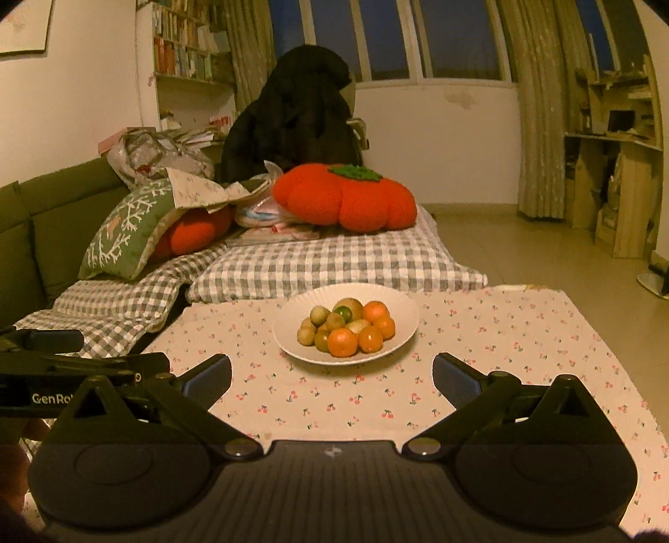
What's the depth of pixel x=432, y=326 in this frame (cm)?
47.9
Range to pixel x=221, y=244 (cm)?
86.9
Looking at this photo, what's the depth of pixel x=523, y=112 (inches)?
67.7
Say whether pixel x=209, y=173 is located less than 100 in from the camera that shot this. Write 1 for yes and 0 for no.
1
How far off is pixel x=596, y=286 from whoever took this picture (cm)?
111.5
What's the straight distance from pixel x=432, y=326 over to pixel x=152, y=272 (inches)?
24.6
